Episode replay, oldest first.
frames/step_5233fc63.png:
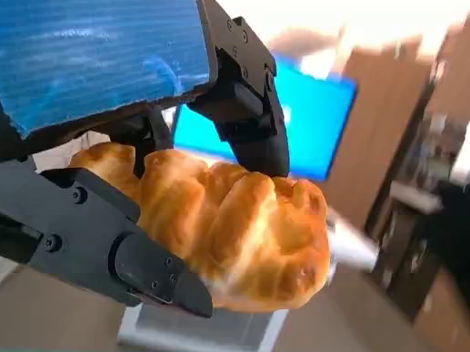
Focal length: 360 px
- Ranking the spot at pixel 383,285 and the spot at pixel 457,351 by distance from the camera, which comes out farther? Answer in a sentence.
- My answer is the spot at pixel 383,285.
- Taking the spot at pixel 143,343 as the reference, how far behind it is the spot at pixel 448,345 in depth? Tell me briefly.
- About 0.88 metres further away.
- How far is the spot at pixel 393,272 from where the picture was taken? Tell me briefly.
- Around 2.95 metres.
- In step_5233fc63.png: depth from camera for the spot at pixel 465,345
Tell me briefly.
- Estimated at 2.19 metres.
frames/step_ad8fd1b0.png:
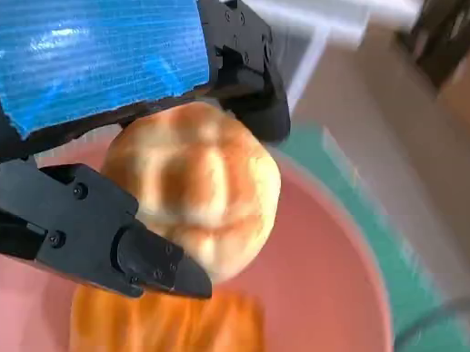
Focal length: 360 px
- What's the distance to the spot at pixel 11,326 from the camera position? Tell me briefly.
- Estimated at 0.14 metres.
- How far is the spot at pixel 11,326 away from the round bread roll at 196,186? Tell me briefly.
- 0.10 metres or so.
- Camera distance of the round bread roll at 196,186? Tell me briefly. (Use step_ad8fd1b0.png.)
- Estimated at 0.12 metres.
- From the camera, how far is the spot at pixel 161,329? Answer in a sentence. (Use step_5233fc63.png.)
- Its depth is about 1.41 metres.
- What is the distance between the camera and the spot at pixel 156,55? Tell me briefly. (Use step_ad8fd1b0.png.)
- Estimated at 0.07 metres.
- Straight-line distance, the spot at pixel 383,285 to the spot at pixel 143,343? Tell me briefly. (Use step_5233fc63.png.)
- Best guess: 2.28 metres.
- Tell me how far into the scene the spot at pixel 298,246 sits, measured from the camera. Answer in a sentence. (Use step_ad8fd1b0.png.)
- The spot at pixel 298,246 sits about 0.23 metres away.
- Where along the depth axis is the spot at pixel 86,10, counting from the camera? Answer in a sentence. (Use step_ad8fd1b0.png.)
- The spot at pixel 86,10 sits about 0.06 metres away.
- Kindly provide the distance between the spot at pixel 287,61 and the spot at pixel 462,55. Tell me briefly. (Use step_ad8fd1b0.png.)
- Around 1.78 metres.
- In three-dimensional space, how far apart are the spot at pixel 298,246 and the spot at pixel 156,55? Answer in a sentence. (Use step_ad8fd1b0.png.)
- I get 0.18 metres.
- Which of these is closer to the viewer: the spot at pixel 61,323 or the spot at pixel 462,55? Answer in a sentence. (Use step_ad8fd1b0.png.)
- Pretty sure it's the spot at pixel 61,323.
